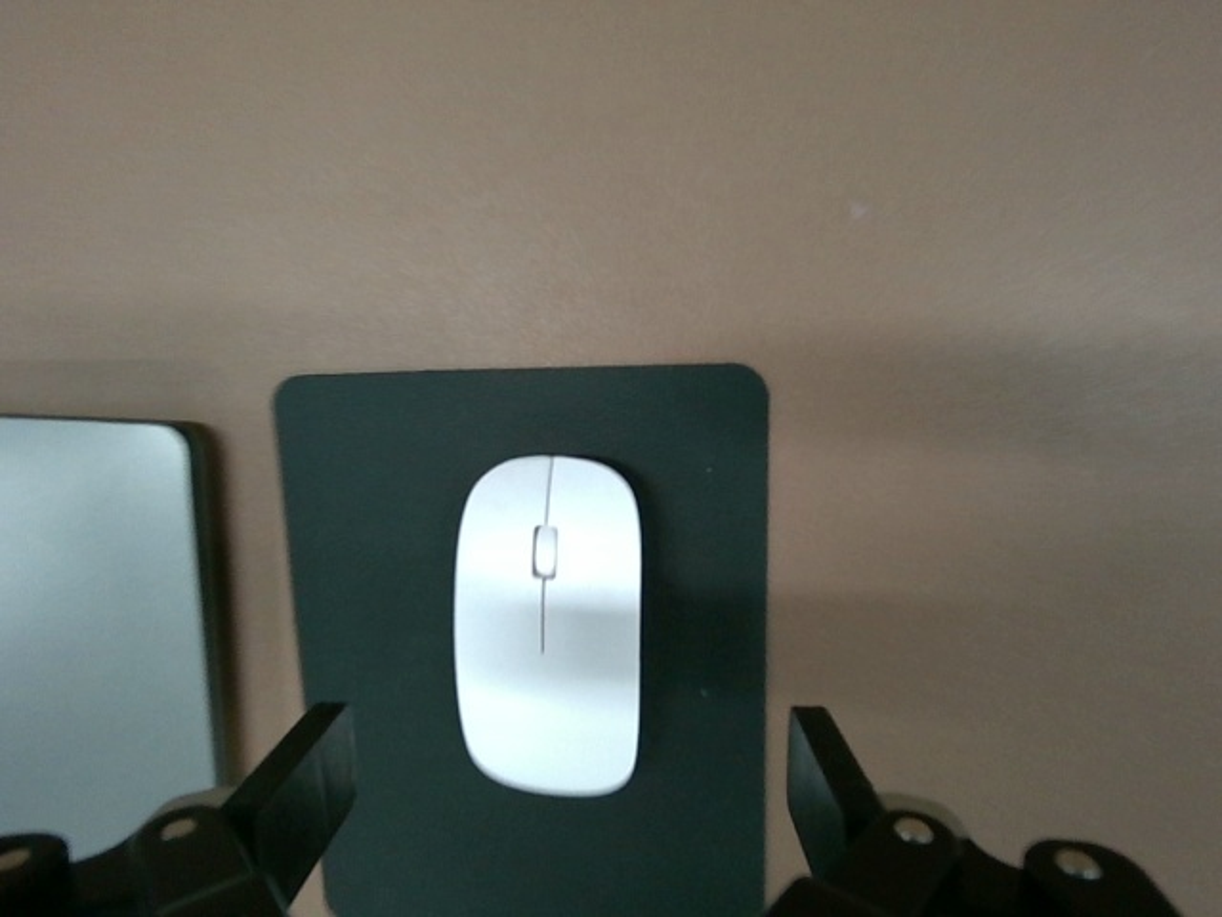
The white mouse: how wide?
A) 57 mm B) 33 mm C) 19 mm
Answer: A
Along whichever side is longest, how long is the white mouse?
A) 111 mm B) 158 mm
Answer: A
